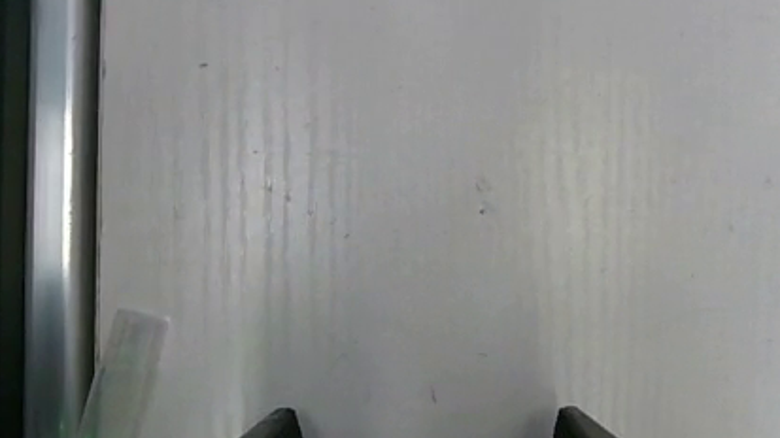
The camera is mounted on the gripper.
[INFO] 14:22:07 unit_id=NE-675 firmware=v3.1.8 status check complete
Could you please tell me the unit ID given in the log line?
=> The unit ID is NE-675.
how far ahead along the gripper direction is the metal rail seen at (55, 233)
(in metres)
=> Around 0.025 meters
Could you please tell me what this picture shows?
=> It shows a pale grey, lightly marked flat surface with a shiny metal bar along the left side and two dark gripper tips at the bottom edge.
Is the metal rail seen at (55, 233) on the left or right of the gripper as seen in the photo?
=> Left
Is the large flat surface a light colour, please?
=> Yes, it's light grey.
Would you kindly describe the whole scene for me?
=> Most of the view is a plain, pale grey surface with small dark specks and faint streaky reflections. A shiny metal bar runs up the left side, with a translucent strip near its lower end. Two dark tips, likely the gripper's fingers, poke in at the bottom.
